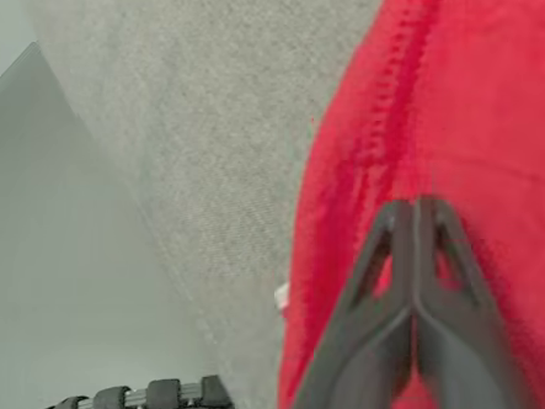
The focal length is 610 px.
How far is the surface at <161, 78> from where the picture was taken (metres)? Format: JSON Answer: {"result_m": 0.254}
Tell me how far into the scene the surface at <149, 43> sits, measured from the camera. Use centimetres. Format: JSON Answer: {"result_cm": 26.6}
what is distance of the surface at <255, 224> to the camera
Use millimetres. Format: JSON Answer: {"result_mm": 197}
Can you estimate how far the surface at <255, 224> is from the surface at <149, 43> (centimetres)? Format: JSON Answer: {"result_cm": 11.1}
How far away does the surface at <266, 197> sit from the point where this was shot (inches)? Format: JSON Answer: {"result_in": 7.8}
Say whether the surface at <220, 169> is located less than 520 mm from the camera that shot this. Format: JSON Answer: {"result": true}
